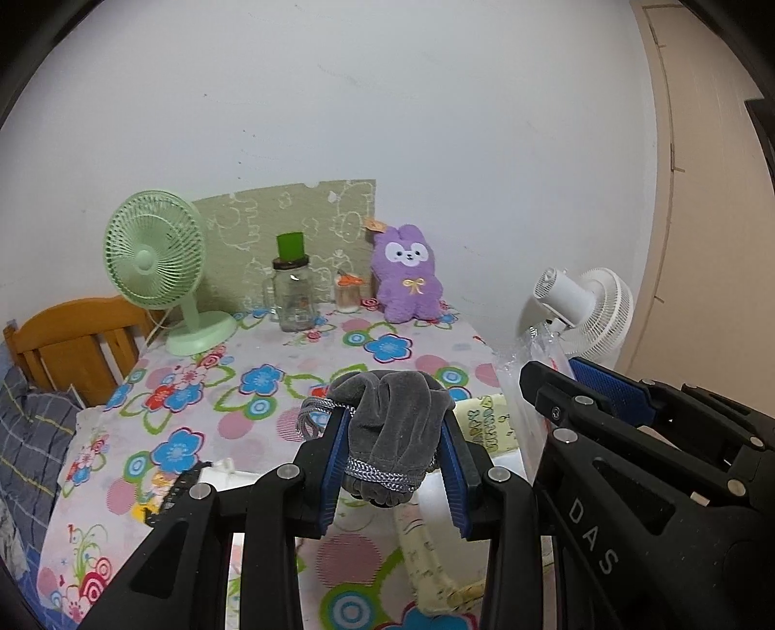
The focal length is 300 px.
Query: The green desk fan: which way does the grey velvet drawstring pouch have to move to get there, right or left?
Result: Left.
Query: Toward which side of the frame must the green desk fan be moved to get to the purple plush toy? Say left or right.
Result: Right.
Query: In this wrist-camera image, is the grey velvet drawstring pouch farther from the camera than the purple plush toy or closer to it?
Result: Closer.
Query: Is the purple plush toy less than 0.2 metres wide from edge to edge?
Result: Yes.
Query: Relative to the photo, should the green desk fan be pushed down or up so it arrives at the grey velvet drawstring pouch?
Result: Down.
